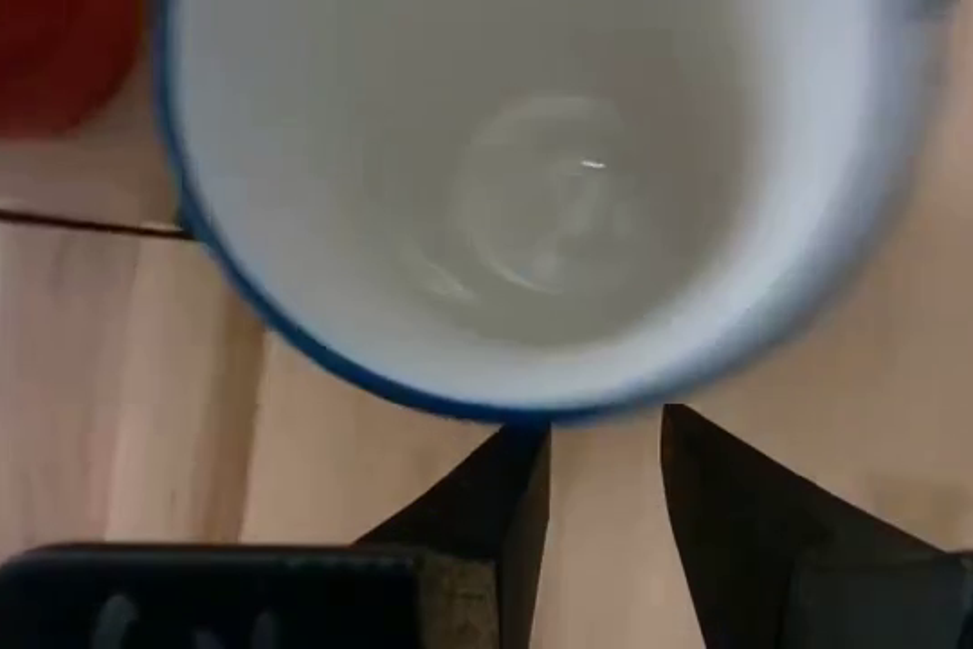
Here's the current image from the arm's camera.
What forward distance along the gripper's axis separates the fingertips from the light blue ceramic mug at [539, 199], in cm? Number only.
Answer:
7.0
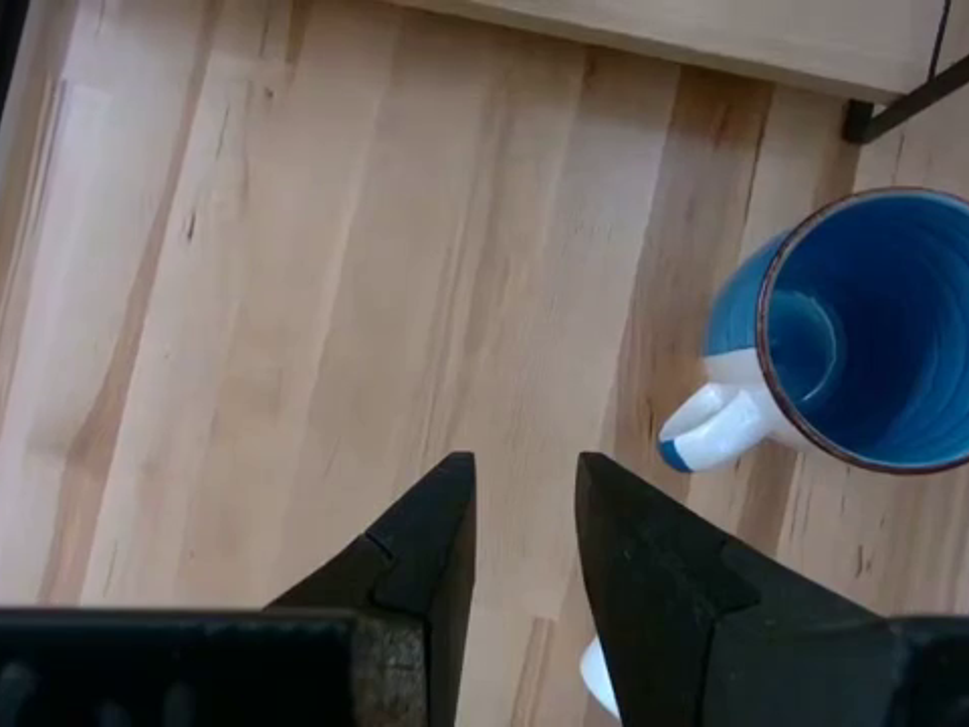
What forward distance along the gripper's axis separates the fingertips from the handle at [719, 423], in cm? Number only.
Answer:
10.2
